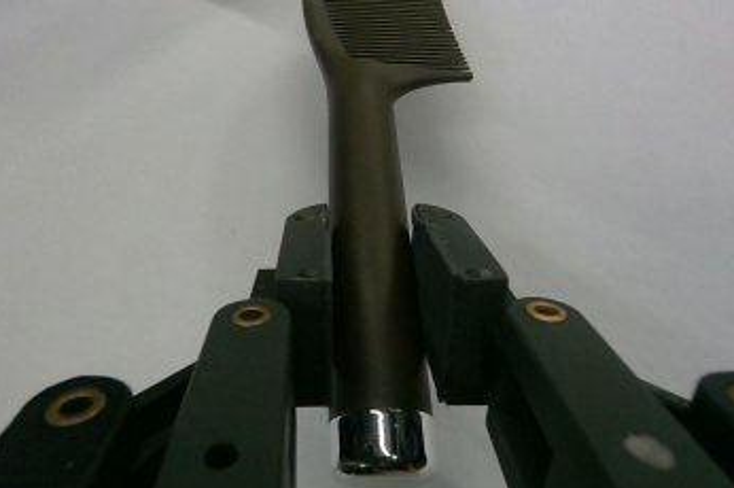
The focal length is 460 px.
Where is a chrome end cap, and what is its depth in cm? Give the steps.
Pixel: (378, 440)
Edges: (338, 442), (425, 442)
Apparent span = 425 - 338 = 87 px
Physical span ≈ 1.4 cm
Distance from the camera = focal length * physical span / apparent span = 460 * 1.4 / 87 = 7.4 cm
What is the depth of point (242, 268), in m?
0.166
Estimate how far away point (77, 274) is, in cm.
17.8
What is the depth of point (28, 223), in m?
0.197
